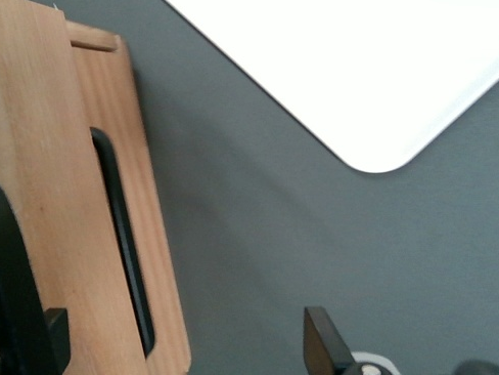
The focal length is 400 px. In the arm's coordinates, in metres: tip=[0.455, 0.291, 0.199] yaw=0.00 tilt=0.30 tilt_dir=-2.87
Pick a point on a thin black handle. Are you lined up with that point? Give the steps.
Thin black handle: at (102, 142)
Where the gripper would land: (266, 187)
Offset right in the picture ≈ -0.087 m
Offset up in the picture ≈ 0.056 m
Picture right, in the arm's axes = (cos(yaw), sin(yaw)) = (cos(0.00), sin(0.00)) = (1.000, 0.000)
Picture up, in the arm's axes = (-sin(yaw), cos(yaw)) = (0.000, 1.000)
Move = offset right · picture right + offset up · picture up = -0.087 · (1.000, 0.000) + 0.056 · (0.000, 1.000) = (-0.087, 0.056) m
Target = tip + move = (0.455, 0.291) + (-0.087, 0.056) = (0.368, 0.347) m
Distance to move = √((-0.087)² + 0.056²) = 0.103 m
Lined up (within 0.02 m)? 0.103 ≥ 0.02, so no
